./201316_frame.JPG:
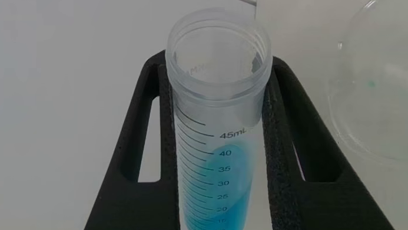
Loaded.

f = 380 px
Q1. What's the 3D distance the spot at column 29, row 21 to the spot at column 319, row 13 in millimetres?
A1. 289

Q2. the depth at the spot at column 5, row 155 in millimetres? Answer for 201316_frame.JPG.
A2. 325

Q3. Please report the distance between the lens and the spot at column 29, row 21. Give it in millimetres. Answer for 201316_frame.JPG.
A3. 351

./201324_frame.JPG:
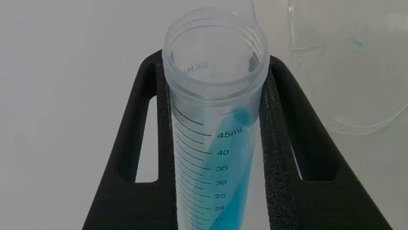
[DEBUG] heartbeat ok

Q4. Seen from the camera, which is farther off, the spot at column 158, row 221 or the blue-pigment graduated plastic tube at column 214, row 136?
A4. blue-pigment graduated plastic tube at column 214, row 136

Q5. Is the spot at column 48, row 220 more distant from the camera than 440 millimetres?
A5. No

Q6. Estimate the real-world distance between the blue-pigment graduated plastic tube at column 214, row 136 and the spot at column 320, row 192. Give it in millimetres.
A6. 47

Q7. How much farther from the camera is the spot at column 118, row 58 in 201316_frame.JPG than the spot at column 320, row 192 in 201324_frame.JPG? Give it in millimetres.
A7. 306

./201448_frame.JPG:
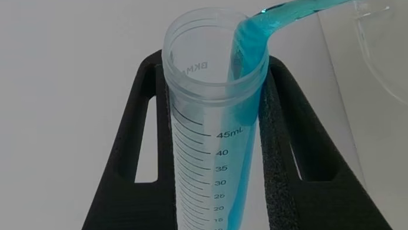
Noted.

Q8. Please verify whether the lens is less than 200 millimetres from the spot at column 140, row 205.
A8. Yes

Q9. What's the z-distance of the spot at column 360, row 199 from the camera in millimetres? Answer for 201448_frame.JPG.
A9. 77

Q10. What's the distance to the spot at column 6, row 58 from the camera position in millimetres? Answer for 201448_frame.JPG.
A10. 370

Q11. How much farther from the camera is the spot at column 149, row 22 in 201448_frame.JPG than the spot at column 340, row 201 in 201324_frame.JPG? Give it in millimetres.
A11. 312

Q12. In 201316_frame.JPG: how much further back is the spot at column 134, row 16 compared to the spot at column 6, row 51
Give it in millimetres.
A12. 63

